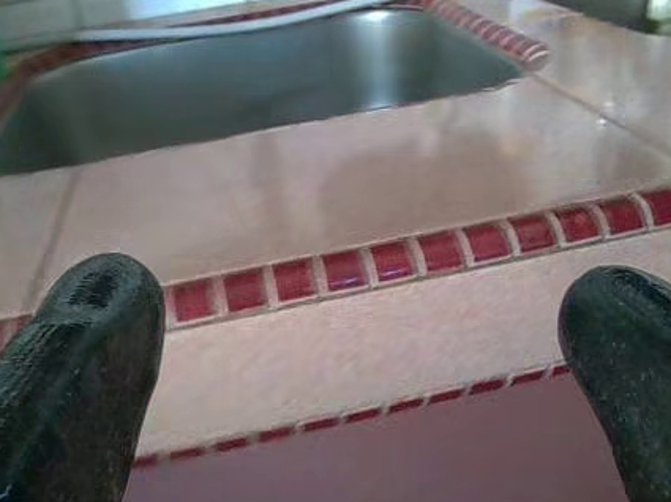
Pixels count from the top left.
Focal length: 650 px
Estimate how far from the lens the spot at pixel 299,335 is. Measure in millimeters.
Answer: 247 millimeters.
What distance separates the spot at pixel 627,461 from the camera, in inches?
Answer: 3.4 inches.
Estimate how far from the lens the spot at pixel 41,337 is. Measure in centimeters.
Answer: 7.4 centimeters.
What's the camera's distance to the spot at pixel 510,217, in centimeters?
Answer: 26.1 centimeters.
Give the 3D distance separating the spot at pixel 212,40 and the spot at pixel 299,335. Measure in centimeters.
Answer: 47.7 centimeters.
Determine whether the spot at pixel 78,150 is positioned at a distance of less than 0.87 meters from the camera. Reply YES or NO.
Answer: YES.
